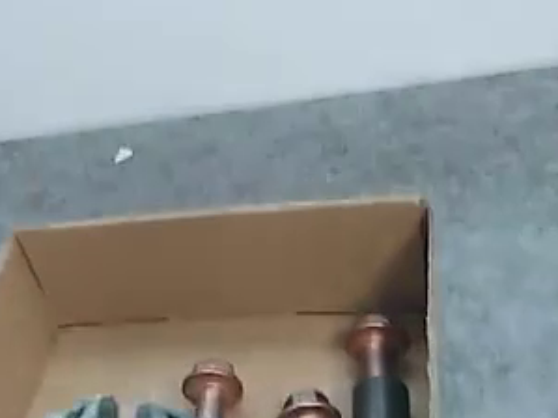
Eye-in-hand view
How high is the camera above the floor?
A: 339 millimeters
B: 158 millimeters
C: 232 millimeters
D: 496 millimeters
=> C
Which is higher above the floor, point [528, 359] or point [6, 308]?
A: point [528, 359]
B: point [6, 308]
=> B
